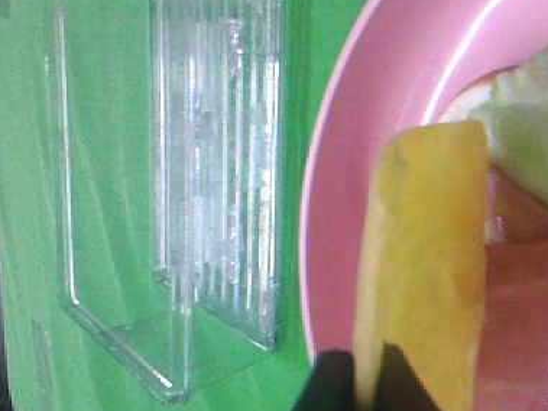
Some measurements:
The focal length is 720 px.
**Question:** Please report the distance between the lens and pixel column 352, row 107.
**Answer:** Close to 20.9 cm.

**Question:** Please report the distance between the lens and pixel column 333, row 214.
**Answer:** Close to 22.4 cm.

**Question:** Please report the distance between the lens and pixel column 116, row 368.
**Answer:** Close to 46.8 cm.

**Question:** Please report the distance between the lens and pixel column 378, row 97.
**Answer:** Close to 20.8 cm.

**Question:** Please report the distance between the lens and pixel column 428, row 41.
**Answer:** Close to 19.5 cm.

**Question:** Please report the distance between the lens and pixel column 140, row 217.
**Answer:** Close to 40.9 cm.

